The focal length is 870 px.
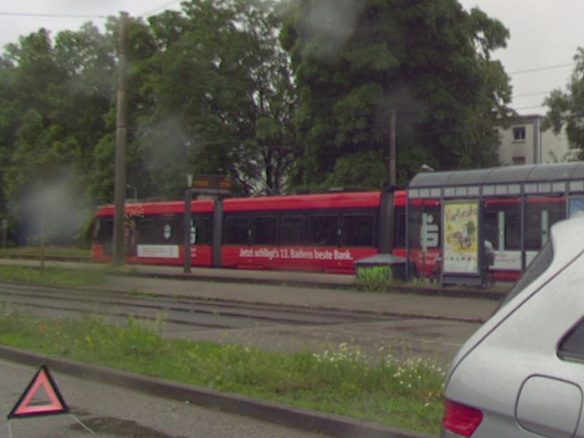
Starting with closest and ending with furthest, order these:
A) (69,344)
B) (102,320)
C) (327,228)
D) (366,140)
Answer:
(69,344) → (102,320) → (327,228) → (366,140)

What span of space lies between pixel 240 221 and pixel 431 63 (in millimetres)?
14378

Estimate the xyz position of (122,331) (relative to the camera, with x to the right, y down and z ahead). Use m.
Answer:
(-2.13, 1.41, 11.98)

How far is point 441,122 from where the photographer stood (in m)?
46.7

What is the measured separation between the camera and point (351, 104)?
148 feet

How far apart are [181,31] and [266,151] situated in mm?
11236

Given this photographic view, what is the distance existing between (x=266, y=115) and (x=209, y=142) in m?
4.39

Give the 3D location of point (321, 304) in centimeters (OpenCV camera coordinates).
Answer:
(74, 202, 2136)

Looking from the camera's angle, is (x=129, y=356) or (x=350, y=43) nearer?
(x=129, y=356)

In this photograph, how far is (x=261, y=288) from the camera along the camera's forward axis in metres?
27.1

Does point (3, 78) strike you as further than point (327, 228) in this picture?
Yes

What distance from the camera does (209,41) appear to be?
5924 centimetres

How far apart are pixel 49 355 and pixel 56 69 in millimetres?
73179

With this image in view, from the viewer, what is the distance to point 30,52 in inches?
3181

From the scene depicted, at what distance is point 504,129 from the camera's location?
6795cm

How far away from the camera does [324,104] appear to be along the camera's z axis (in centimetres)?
4709

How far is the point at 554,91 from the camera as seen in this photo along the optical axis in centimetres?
5108

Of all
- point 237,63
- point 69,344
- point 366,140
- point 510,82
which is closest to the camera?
point 69,344

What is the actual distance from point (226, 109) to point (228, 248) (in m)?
16.5

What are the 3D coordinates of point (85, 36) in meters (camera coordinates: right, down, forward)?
(-16.16, -14.26, 74.48)

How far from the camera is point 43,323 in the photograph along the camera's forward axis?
1340cm

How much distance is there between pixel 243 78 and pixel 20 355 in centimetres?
4938

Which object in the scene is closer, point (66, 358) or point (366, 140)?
point (66, 358)
